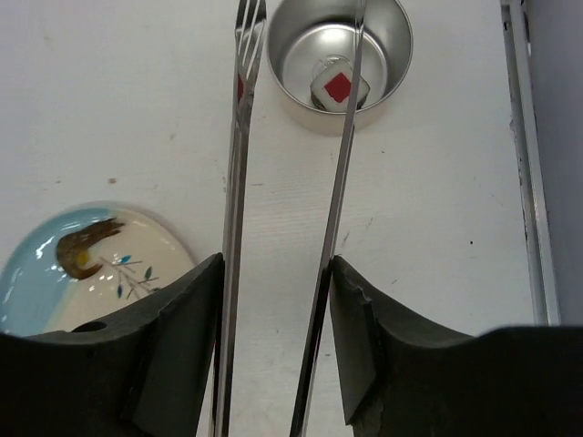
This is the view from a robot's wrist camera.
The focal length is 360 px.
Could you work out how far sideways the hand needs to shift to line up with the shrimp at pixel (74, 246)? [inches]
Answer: Left 7.9 in
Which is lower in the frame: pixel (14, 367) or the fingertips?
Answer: Pixel (14, 367)
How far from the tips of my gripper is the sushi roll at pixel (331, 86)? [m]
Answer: 0.216 m
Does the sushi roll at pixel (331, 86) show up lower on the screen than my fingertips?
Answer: No
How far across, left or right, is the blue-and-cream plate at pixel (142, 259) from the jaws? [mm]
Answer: Left 136 mm
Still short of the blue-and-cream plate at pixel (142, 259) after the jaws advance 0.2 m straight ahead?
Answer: No
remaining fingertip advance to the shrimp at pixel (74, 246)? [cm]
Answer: 11.2 cm
